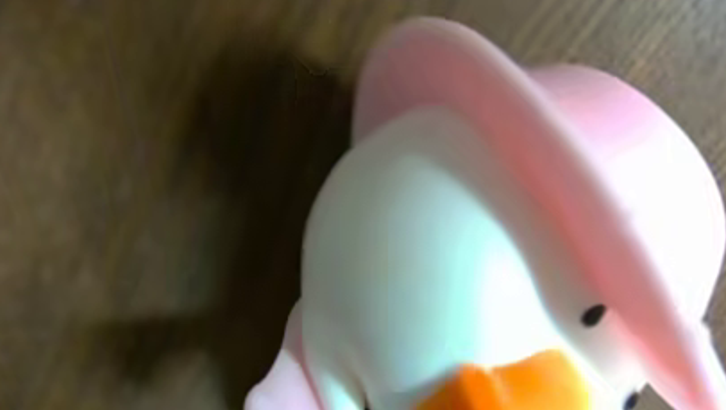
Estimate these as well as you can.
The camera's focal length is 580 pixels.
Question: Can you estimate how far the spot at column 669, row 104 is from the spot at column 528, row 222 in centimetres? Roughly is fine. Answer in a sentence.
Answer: The straight-line distance between the spot at column 528, row 222 and the spot at column 669, row 104 is 5 centimetres.

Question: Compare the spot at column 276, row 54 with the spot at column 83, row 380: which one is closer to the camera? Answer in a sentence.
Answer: For the spot at column 276, row 54 versus the spot at column 83, row 380, closer to the camera is the spot at column 276, row 54.

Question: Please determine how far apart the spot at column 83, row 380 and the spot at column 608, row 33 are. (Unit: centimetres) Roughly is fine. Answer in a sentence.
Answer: The distance from the spot at column 83, row 380 to the spot at column 608, row 33 is 12 centimetres.

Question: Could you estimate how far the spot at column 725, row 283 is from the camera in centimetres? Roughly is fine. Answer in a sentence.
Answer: In camera coordinates, the spot at column 725, row 283 has a depth of 12 centimetres.

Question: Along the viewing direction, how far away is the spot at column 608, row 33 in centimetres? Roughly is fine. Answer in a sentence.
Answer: The spot at column 608, row 33 has a depth from the camera of 10 centimetres.

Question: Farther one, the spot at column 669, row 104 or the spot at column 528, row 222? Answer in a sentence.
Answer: Of the spot at column 669, row 104 and the spot at column 528, row 222, the more remote from the camera is the spot at column 669, row 104.

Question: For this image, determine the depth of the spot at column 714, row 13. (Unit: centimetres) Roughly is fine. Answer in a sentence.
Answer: In camera coordinates, the spot at column 714, row 13 has a depth of 10 centimetres.

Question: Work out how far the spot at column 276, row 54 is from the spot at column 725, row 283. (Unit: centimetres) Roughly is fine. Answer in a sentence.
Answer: The segment joining the spot at column 276, row 54 and the spot at column 725, row 283 has a length of 10 centimetres.

